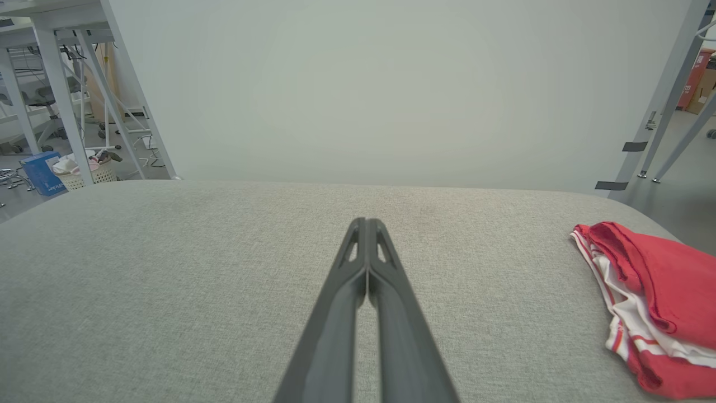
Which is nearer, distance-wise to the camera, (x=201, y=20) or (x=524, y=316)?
(x=524, y=316)

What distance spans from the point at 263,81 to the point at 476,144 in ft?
1.695

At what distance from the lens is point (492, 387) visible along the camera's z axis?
7.60 inches

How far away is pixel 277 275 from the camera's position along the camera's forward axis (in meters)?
0.292

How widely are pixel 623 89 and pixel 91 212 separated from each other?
984 mm

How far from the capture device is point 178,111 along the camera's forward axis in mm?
744

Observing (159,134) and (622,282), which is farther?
(159,134)

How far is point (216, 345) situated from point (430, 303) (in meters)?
0.190

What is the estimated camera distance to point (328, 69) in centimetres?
60.4

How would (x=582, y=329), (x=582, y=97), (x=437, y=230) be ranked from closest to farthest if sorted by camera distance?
(x=582, y=329)
(x=437, y=230)
(x=582, y=97)

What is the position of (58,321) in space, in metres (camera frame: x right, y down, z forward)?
(-0.294, 0.121, 0.255)

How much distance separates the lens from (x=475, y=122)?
0.599m

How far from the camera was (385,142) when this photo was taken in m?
0.664

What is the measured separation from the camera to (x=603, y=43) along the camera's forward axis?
48.0 centimetres

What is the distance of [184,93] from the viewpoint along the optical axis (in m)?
0.711

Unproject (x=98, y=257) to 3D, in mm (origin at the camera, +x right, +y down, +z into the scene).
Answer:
(-322, 73, 332)

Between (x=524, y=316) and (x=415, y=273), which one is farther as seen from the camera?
(x=415, y=273)

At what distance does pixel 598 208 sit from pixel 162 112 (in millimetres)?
1005

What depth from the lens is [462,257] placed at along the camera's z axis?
1.002ft

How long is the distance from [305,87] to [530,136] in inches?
20.23

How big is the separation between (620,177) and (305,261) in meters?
0.724

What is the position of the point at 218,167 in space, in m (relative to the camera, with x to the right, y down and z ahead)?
(-0.411, -0.094, 0.815)

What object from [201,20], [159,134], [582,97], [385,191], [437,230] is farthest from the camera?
[159,134]
